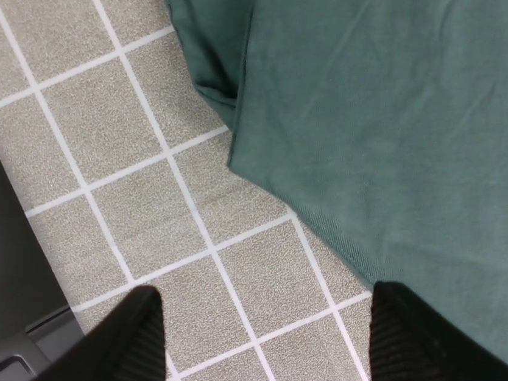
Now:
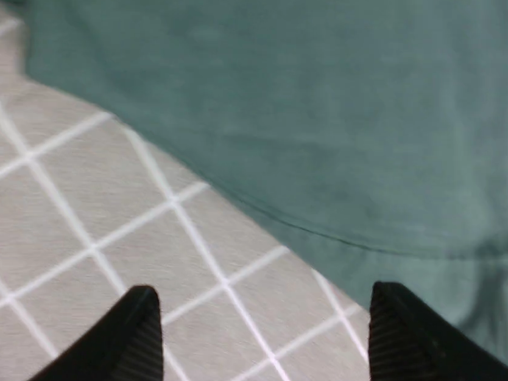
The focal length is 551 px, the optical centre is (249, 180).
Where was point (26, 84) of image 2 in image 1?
[221, 185]
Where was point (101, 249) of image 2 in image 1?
[263, 345]
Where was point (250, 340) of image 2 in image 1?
out of view
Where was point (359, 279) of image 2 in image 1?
out of view
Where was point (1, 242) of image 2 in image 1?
[177, 323]
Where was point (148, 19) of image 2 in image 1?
[337, 139]
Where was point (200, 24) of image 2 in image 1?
[381, 145]
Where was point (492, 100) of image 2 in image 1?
out of view
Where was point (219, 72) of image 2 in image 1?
[393, 189]
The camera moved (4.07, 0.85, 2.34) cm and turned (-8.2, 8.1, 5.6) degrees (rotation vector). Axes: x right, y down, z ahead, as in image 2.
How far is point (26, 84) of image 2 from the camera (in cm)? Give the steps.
Match in image 1: (221, 185)
Lens distortion: small
Corrected for the turn = (221, 185) rotated by (8.2, -8.1, -5.6) degrees = (138, 112)
Parallax in x = 138 - 26 = 112 px
Pixels from centre = 138 - 249 = -111 px
Depth = (focal length · move right - pixels from centre · move ahead) / parallax = (551 · 4.07 - (-111) · 2.34) / 112 = (2242.57 - (-259.74)) / 112 = 2502.31 / 112 = 22.3 cm
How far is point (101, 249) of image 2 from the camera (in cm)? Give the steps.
Match in image 1: (263, 345)
Lens distortion: small
Corrected for the turn = (263, 345) rotated by (8.2, -8.1, -5.6) degrees = (197, 264)
Parallax in x = 197 - 101 = 96 px
Pixels from centre = 197 - 249 = -52 px
Depth = (focal length · move right - pixels from centre · move ahead) / parallax = (551 · 4.07 - (-52) · 2.34) / 96 = (2242.57 - (-121.68)) / 96 = 2364.25 / 96 = 24.6 cm
